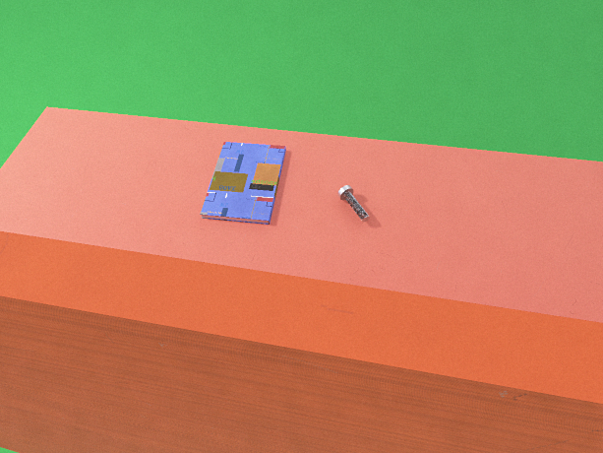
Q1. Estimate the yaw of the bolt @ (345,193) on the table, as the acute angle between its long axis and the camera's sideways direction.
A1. 62°

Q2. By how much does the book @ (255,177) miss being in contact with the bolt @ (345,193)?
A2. 0.12 meters

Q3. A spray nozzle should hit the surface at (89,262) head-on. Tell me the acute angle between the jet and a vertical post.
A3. 0°

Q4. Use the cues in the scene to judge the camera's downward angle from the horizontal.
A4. 54°

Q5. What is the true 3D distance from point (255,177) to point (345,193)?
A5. 0.19 meters

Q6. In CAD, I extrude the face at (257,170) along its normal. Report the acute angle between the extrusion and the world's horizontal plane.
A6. 90°

